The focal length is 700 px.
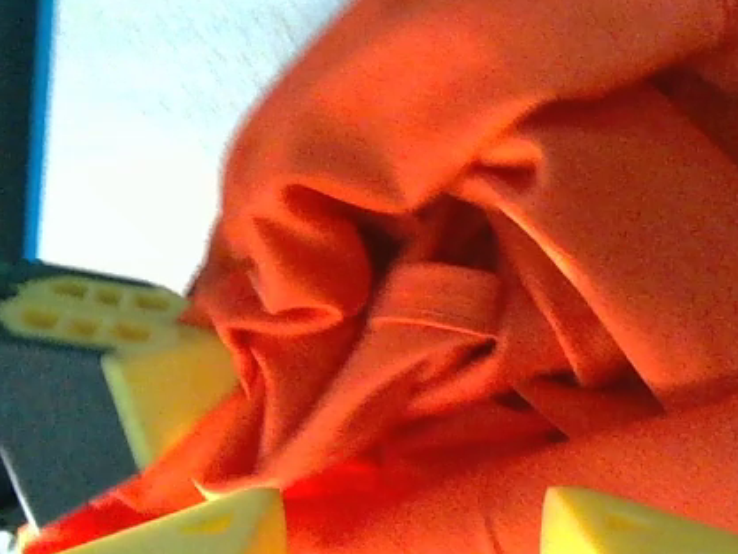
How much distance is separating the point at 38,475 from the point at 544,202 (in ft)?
0.474

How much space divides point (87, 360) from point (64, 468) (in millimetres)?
33

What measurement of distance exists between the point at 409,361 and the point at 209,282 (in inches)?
2.41

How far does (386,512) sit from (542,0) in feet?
0.404

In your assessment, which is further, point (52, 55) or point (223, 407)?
point (52, 55)

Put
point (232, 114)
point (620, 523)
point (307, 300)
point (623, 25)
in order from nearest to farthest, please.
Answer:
point (620, 523), point (623, 25), point (307, 300), point (232, 114)

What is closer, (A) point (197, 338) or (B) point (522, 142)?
(B) point (522, 142)

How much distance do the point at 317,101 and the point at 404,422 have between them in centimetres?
8.5

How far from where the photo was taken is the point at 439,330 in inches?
6.58

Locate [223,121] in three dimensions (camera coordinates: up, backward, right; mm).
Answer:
(87, -389, -81)

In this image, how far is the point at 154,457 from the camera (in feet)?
0.594

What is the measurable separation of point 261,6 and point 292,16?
0.101 ft

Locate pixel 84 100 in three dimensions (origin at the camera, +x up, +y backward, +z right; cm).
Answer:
(13.6, -53.9, -21.8)

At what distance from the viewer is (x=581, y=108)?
6.14 inches

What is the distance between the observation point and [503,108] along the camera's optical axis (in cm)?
15.4

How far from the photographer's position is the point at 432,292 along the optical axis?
0.169 m

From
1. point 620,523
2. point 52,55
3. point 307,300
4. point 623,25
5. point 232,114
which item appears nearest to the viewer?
point 620,523

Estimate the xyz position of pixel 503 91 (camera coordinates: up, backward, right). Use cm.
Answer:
(4.2, -15.4, 3.0)

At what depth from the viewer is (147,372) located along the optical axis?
6.98 inches

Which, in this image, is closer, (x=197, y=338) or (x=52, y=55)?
(x=197, y=338)

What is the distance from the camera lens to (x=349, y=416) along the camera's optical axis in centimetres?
17.0

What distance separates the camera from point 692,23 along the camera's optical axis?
0.480 ft

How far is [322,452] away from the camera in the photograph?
17.1 cm
